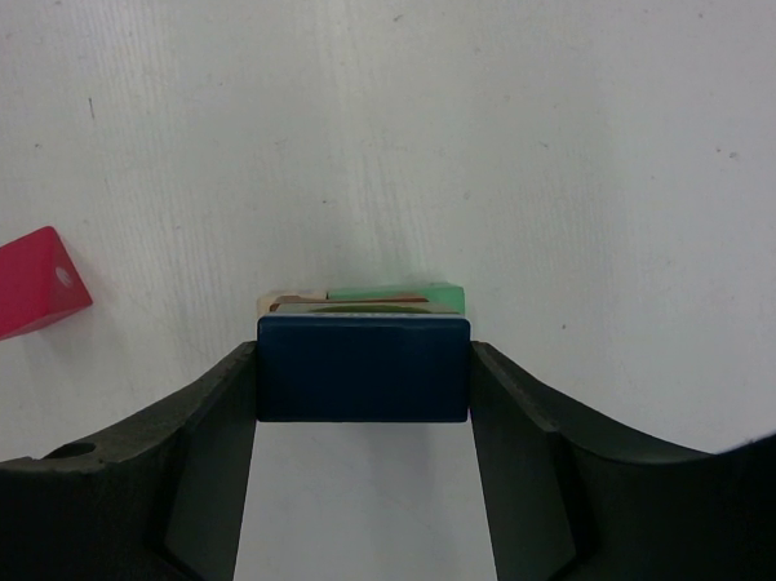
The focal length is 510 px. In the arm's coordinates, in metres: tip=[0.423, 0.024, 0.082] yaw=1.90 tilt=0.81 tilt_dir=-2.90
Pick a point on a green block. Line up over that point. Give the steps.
Green block: at (444, 291)
Going straight down, the gripper lands at: (368, 341)
Offset right in the image ≈ 0.040 m
Offset up in the image ≈ 0.008 m
Image right, in the arm's axes = (cos(yaw), sin(yaw)) = (cos(1.90), sin(1.90)) = (-0.323, 0.946)
Image up, in the arm's axes = (-sin(yaw), cos(yaw)) = (-0.946, -0.323)
Move = offset right · image right + offset up · image up = 0.040 · (-0.323, 0.946) + 0.008 · (-0.946, -0.323) = (-0.020, 0.035) m
Target = tip + move = (0.423, 0.024) + (-0.020, 0.035) = (0.403, 0.059) m
Length of the move = √((-0.020)² + 0.035²) = 0.040 m
Already lined up (within 0.02 m)? 0.040 ≥ 0.02, so no
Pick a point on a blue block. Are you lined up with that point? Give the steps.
Blue block: at (338, 366)
Going straight down, the gripper lands at: (368, 341)
Offset right in the image ≈ -0.009 m
Offset up in the image ≈ -0.005 m
Image right, in the arm's axes = (cos(yaw), sin(yaw)) = (cos(1.90), sin(1.90)) = (-0.323, 0.946)
Image up, in the arm's axes = (-sin(yaw), cos(yaw)) = (-0.946, -0.323)
Move = offset right · image right + offset up · image up = -0.009 · (-0.323, 0.946) + (-0.005) · (-0.946, -0.323) = (0.008, -0.007) m
Target = tip + move = (0.423, 0.024) + (0.008, -0.007) = (0.431, 0.017) m
Length of the move = √(0.008² + (-0.007)²) = 0.011 m
Lined up (within 0.02 m)? 0.011 < 0.02, so yes
